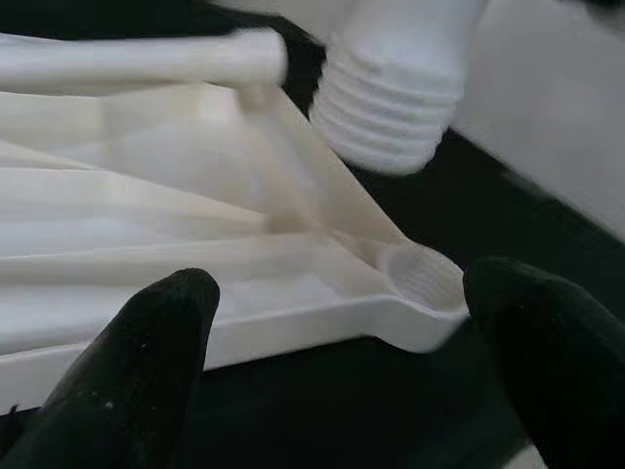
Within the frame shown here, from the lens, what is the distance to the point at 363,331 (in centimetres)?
19.4

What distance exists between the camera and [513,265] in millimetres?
87

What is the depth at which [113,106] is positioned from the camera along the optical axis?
28.9 cm

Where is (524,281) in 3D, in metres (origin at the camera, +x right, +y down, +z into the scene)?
(0.042, 0.009, 0.079)

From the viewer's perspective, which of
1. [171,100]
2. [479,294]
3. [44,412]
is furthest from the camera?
[171,100]

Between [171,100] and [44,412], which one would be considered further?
[171,100]

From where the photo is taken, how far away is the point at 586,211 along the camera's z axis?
1.438 ft

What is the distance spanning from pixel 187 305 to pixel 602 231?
17.79 inches

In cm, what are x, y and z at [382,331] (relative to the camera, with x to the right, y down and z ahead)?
(3.4, 4.7, 19.7)

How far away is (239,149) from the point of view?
309 millimetres

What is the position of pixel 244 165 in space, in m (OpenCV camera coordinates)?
(-0.051, -0.052, 0.295)

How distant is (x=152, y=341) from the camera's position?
0.221 ft

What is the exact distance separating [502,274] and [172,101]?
299 mm

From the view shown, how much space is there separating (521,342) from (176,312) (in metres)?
0.066

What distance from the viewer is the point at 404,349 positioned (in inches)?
7.85

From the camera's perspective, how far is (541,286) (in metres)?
0.075

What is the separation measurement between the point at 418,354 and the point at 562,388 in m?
0.138

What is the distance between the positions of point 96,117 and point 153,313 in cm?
26.0

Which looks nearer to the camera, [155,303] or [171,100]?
[155,303]

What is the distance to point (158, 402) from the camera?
0.065 m

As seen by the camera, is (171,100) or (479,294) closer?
(479,294)

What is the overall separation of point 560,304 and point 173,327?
70mm

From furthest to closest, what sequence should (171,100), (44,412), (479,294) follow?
1. (171,100)
2. (479,294)
3. (44,412)
